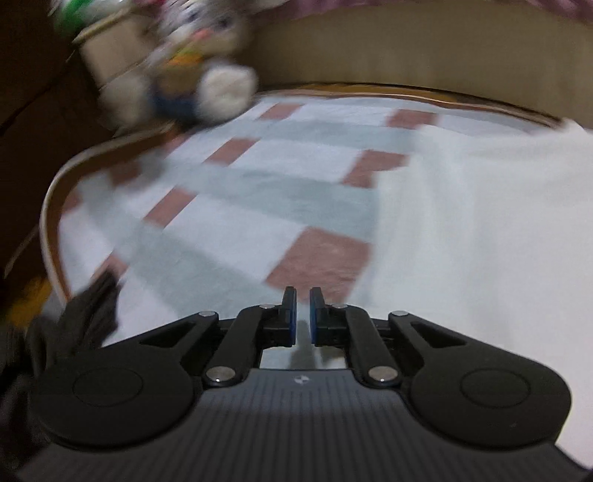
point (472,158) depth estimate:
0.273 m
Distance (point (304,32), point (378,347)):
0.579 m
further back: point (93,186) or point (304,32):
Point (304,32)
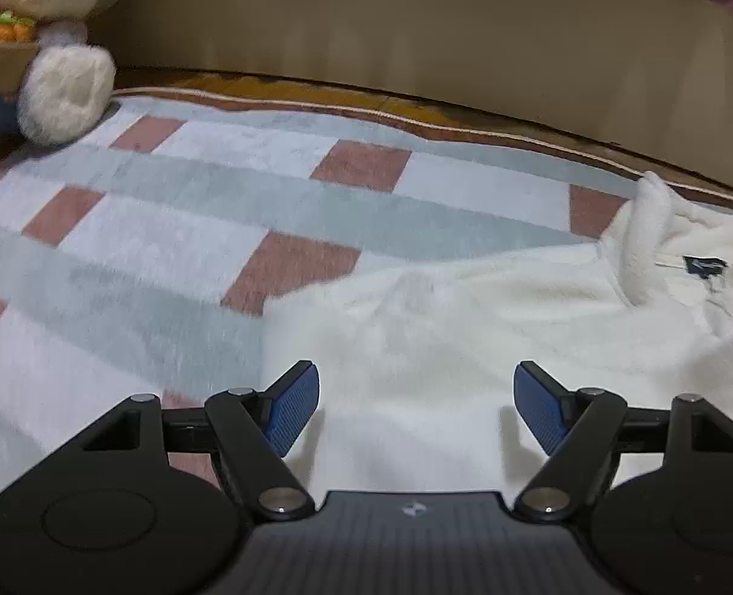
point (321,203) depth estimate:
0.327 m
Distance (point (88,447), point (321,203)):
0.272 m
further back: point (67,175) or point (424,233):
Point (67,175)
